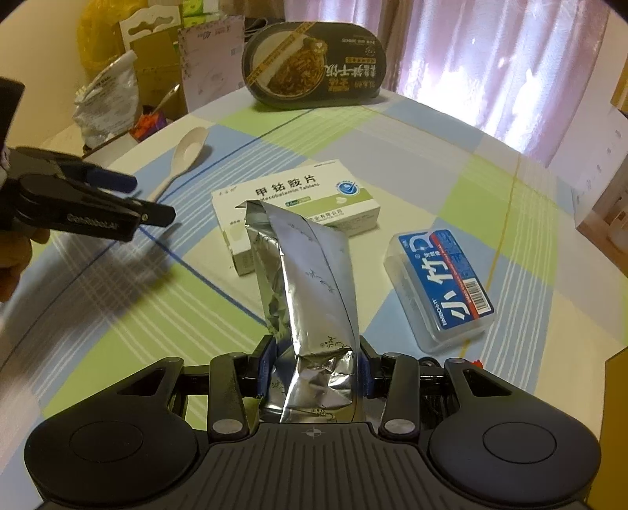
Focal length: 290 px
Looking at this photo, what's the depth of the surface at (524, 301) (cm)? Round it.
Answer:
Approx. 21 centimetres
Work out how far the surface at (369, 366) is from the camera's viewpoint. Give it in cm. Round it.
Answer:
Approx. 10 centimetres
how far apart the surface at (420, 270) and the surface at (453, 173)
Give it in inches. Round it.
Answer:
Approx. 8 inches
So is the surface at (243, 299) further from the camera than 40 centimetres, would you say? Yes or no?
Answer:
No
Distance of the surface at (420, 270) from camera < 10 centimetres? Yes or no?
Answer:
No
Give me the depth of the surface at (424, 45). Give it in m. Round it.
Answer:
Approx. 0.89 metres
